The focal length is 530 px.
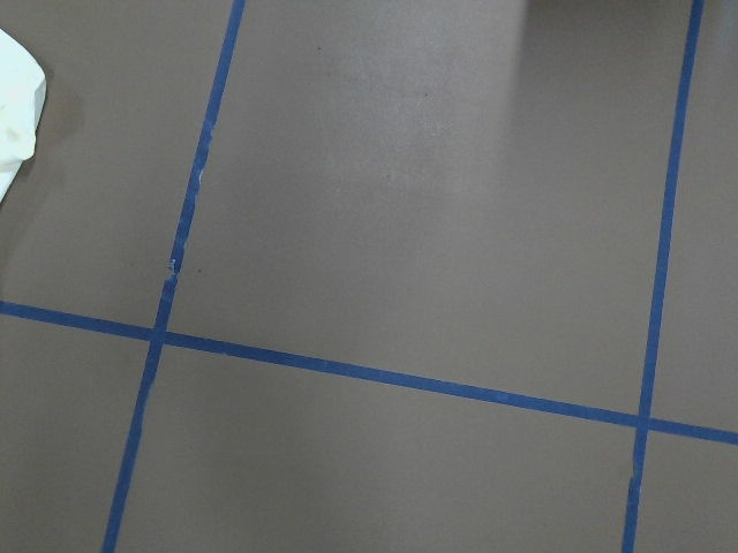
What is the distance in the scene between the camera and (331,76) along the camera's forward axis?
456 mm

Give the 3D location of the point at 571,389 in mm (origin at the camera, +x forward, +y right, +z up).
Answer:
(440, 166, -95)

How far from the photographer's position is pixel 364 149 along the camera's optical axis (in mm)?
451

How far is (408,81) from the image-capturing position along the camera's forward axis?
0.460 m

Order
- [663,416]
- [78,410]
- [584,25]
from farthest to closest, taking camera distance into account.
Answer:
[584,25]
[663,416]
[78,410]

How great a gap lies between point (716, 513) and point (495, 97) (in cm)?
39.5

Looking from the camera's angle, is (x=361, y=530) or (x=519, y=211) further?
(x=519, y=211)

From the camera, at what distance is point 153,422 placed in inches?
16.37

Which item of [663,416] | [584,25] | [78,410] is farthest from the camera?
[584,25]

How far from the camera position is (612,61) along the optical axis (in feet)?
1.556

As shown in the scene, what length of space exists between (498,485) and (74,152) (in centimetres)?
43.9

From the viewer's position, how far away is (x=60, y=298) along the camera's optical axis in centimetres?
42.2

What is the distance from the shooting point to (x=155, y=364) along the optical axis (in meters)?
0.421

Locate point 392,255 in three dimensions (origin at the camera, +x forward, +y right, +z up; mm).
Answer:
(443, 18, 16)

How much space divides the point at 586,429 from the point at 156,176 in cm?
41.0

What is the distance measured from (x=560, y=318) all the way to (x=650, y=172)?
0.504 feet

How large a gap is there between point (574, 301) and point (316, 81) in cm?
28.8

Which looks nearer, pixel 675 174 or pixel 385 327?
pixel 385 327

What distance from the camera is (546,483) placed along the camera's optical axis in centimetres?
43.1

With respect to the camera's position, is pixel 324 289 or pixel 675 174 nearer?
pixel 324 289

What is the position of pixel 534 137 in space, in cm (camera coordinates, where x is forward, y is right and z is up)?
(46.2, 14.2, 11.9)

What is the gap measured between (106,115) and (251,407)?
0.881 ft

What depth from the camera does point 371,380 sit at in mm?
431
